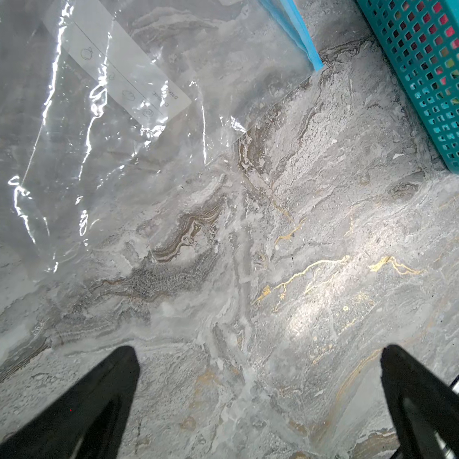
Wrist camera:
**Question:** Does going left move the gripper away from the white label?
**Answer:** no

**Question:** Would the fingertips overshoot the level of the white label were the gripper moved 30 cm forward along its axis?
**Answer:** yes

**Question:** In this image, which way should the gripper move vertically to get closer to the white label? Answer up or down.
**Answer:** up

